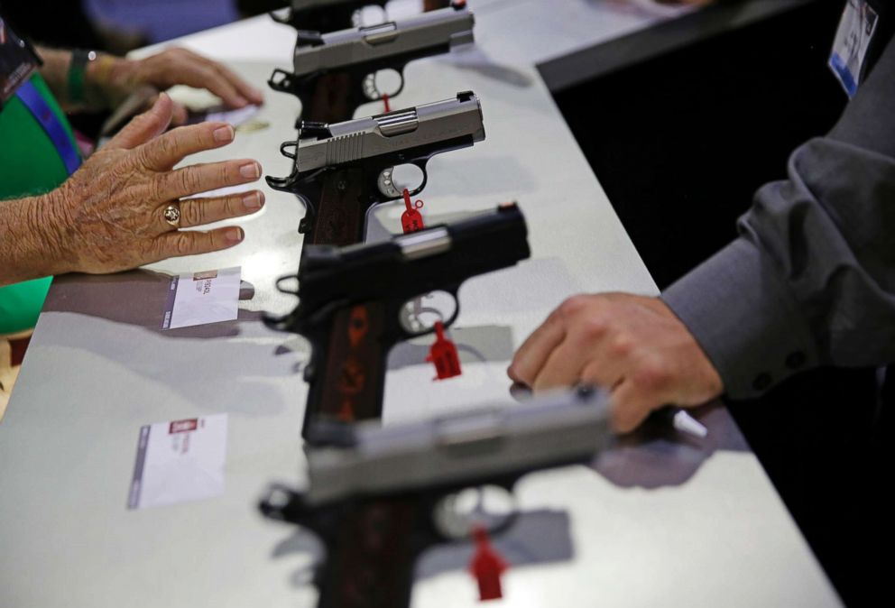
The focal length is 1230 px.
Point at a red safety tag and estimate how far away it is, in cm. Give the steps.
Location: (486, 566)
Endpoints: (479, 526), (493, 599)
Size in the image = √((493 − 479)² + (599 − 526)²) = 74 px
Physical size ≈ 4.4 cm
Distance = focal length × physical size ÷ size in the image = 1230 × 4.4 ÷ 74 = 73.1 cm
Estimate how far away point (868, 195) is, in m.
0.791
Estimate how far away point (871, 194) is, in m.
0.789
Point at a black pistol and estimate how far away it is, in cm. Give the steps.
Location: (379, 304)
Endpoints: (305, 373), (512, 203)
Size in the image = √((512 − 305)² + (373 − 203)²) = 268 px
Physical size ≈ 17.8 cm
Distance = focal length × physical size ÷ size in the image = 1230 × 17.8 ÷ 268 = 81.7 cm
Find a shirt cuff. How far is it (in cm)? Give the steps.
Location: (744, 320)
Endpoints: (703, 262), (784, 378)
Size in the image = √((784 − 703)² + (378 − 262)²) = 141 px
Physical size ≈ 9.3 cm
Distance = focal length × physical size ÷ size in the image = 1230 × 9.3 ÷ 141 = 81.1 cm
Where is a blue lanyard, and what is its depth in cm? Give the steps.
Location: (50, 124)
Endpoints: (23, 84), (78, 167)
Size in the image = √((78 − 23)² + (167 − 84)²) = 100 px
Physical size ≈ 9.7 cm
Distance = focal length × physical size ÷ size in the image = 1230 × 9.7 ÷ 100 = 119.3 cm
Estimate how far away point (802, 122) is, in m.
1.406
